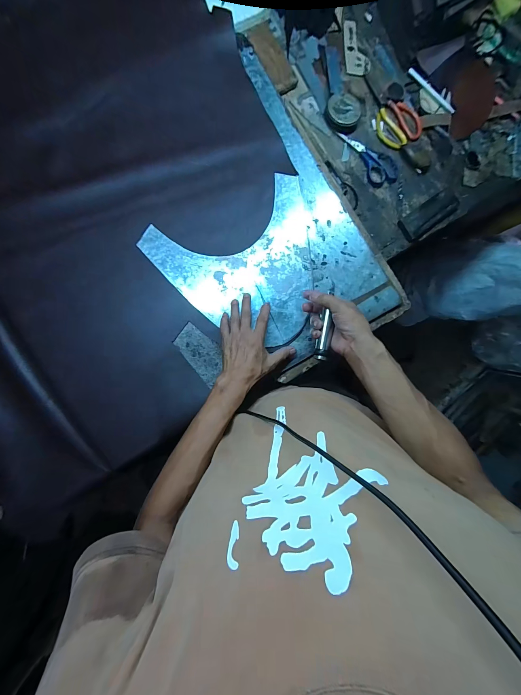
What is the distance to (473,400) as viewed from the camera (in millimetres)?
1420

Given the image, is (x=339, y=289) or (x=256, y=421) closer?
(x=256, y=421)

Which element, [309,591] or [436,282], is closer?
[309,591]

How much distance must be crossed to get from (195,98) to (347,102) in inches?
12.62

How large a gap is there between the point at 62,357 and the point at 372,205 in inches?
27.27

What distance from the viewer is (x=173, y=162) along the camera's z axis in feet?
1.75

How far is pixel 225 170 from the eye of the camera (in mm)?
550

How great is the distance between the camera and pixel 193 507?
0.924ft

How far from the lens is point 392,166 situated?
599mm

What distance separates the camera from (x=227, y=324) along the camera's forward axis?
0.50 m

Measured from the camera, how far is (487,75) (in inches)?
25.79

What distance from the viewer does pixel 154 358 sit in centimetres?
51.1

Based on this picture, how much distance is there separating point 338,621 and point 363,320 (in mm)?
356

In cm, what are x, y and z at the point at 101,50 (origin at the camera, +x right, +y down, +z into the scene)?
(-30.5, -57.0, 52.1)

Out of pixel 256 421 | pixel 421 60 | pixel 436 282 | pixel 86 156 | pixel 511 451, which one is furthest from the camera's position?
pixel 511 451

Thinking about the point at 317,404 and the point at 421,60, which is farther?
the point at 421,60

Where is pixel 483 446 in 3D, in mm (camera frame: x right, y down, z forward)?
(1154, 510, 1402)

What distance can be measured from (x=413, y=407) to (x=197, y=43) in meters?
0.79

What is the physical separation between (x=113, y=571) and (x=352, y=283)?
55.0 cm

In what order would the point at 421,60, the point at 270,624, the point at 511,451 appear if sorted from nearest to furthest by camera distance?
the point at 270,624
the point at 421,60
the point at 511,451

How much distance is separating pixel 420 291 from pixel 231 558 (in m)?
1.26

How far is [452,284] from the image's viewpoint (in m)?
1.07

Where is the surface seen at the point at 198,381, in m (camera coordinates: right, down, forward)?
(-0.119, 0.065, 0.516)
